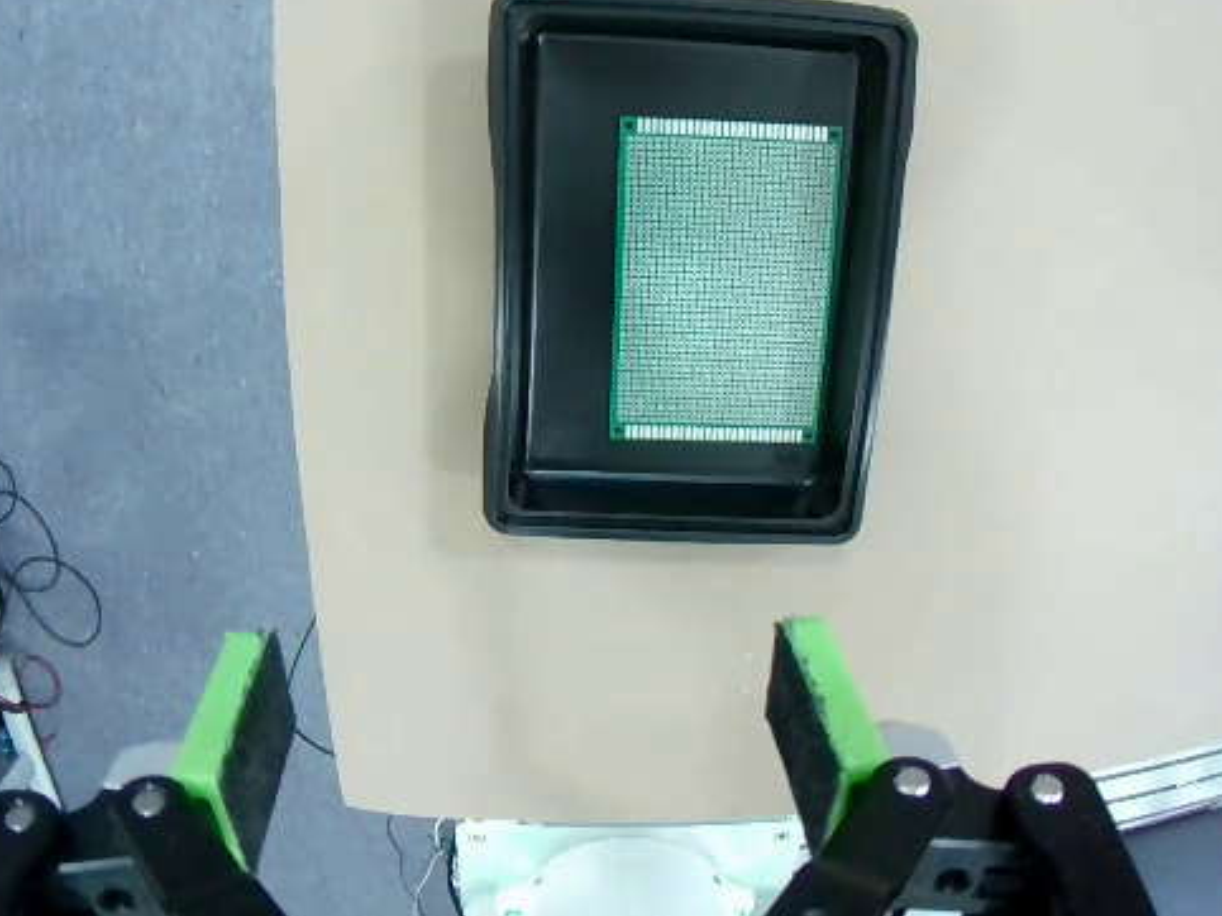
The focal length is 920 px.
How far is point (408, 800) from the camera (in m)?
0.385
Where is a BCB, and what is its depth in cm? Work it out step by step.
Location: (727, 279)
Edge pixels: (721, 441), (733, 120)
Size in the image = sqrt((733 - 721)^2 + (441 - 120)^2) = 321 px
Physical size ≈ 11.7 cm
Depth = focal length * physical size / size in the image = 920 * 11.7 / 321 = 33.5 cm
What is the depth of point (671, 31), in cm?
28.1
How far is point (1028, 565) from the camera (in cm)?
35.8
